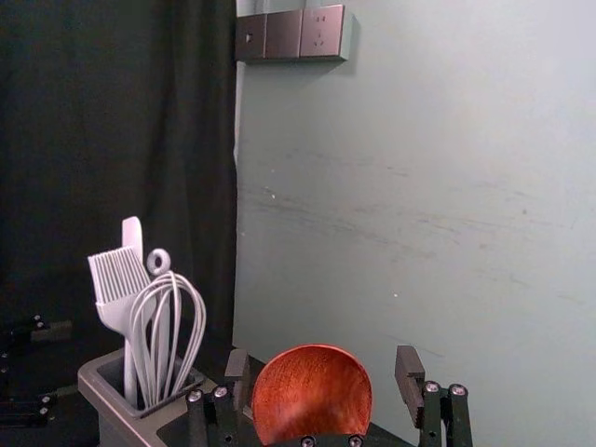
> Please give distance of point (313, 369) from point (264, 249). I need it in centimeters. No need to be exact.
That's roughly 71 centimeters.
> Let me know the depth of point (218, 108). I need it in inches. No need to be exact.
33 inches from the camera.
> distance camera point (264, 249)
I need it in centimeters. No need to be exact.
Roughly 89 centimeters.
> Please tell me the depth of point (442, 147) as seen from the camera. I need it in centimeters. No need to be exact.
About 63 centimeters from the camera.
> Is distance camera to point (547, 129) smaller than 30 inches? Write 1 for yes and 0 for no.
1
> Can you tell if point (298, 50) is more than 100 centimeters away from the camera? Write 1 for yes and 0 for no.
0
